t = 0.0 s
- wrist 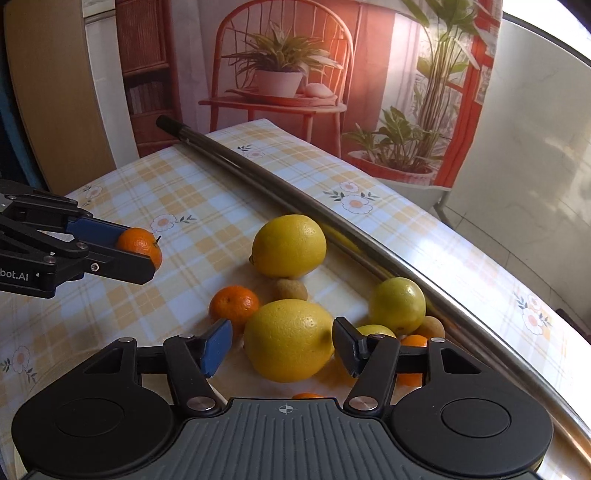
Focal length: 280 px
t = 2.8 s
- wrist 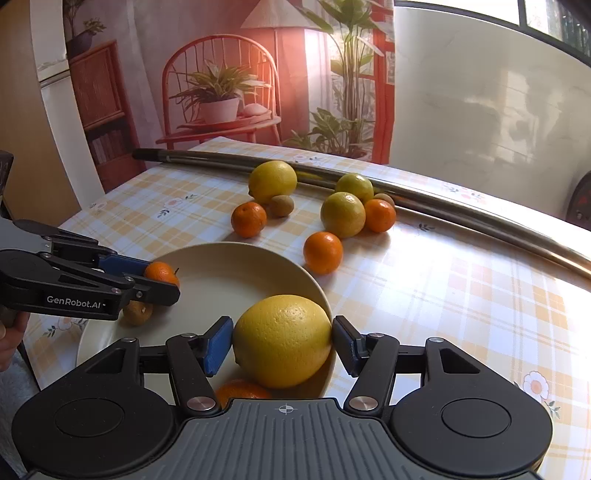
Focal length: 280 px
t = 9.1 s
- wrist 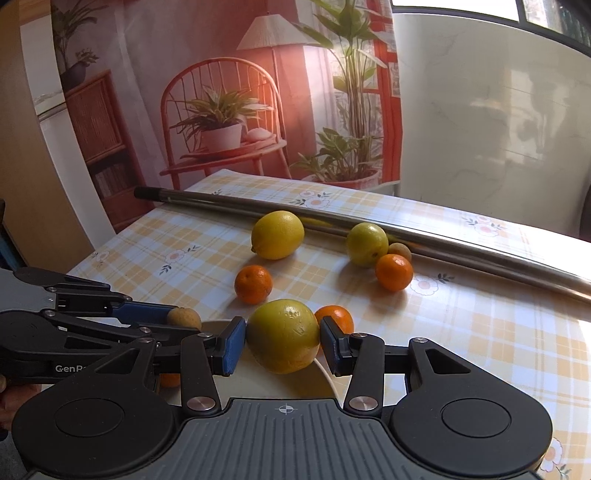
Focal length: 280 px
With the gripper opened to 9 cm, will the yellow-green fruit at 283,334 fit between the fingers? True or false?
True.
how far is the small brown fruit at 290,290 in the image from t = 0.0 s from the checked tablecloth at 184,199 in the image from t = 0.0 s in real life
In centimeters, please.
~19.7 cm.
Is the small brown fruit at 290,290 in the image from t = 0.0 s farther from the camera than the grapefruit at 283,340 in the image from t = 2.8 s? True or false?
True.
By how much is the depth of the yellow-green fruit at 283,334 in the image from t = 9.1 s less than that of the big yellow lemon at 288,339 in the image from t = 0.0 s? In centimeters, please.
2.4 cm.
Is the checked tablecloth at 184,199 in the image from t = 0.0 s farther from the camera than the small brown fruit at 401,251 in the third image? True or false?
True.
